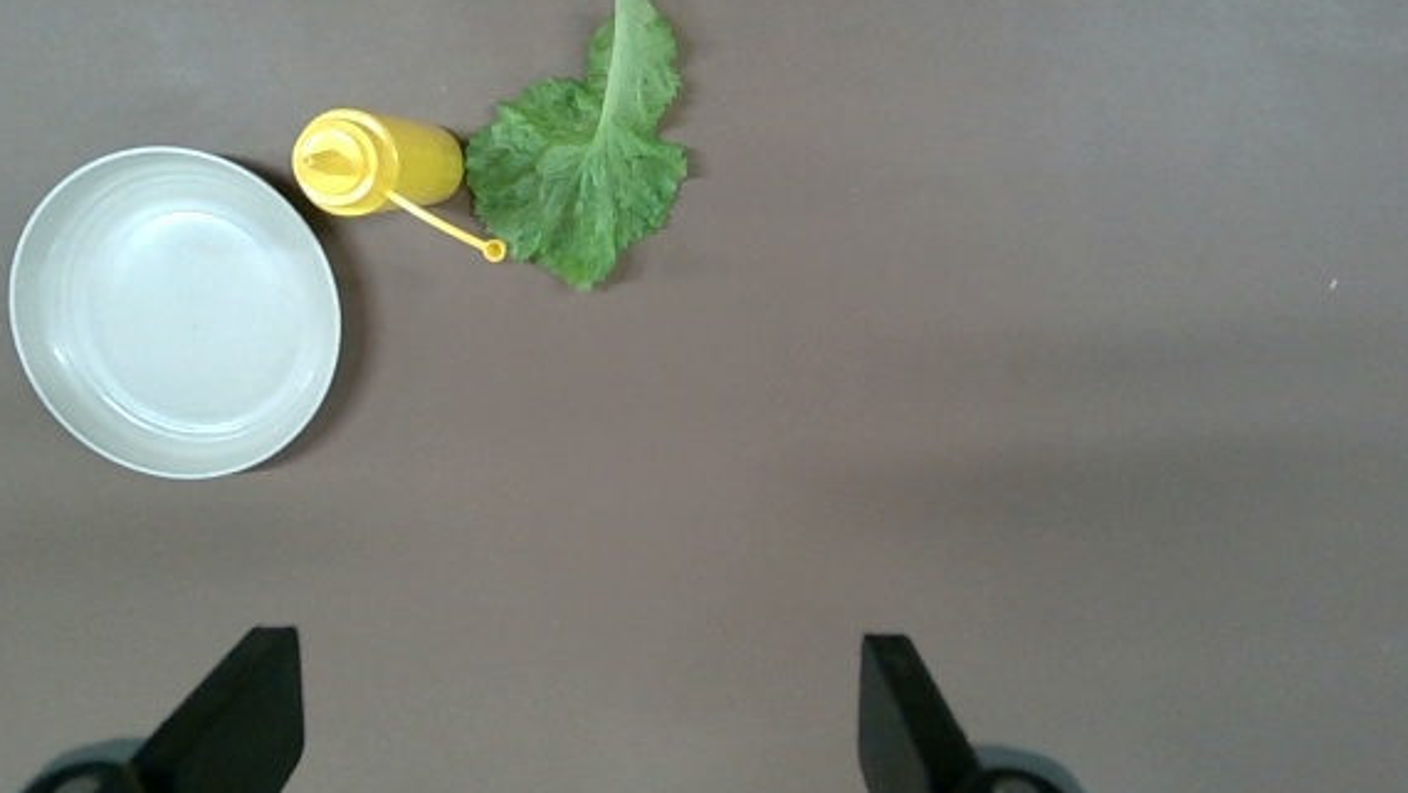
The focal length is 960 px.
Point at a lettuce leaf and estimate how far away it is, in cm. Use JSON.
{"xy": [574, 174], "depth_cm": 54.7}
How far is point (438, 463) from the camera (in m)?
0.594
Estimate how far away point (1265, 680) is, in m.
0.598
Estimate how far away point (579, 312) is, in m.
0.577
